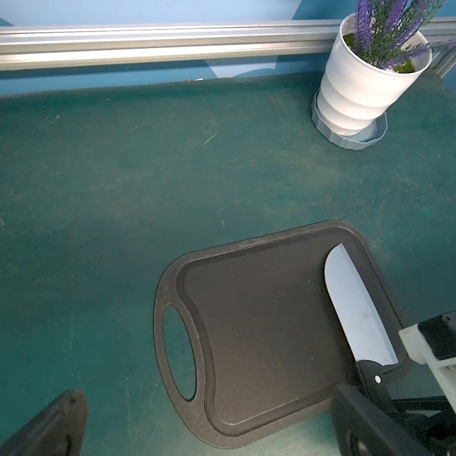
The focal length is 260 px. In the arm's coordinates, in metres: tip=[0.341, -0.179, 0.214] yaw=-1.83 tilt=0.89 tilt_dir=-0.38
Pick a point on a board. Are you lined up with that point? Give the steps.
Board: at (243, 335)
Where the gripper would land if lowered vertically: (182, 369)
Offset right in the picture: about 0.068 m
Offset up in the picture: about 0.032 m
Picture right, in the arm's axes = (cos(yaw), sin(yaw)) = (cos(-1.83), sin(-1.83)) = (-0.256, -0.967)
Picture up, in the arm's axes = (-sin(yaw), cos(yaw)) = (0.967, -0.256)
Move = offset right * picture right + offset up * picture up = 0.068 * (-0.256, -0.967) + 0.032 * (0.967, -0.256) = (0.014, -0.074) m
Goal = tip + move = (0.341, -0.179) + (0.014, -0.074) = (0.355, -0.253) m
Distance to move = sqrt(0.014^2 + (-0.074)^2) = 0.075 m
Lined up (within 0.02 m)? 0.075 >= 0.02, so no
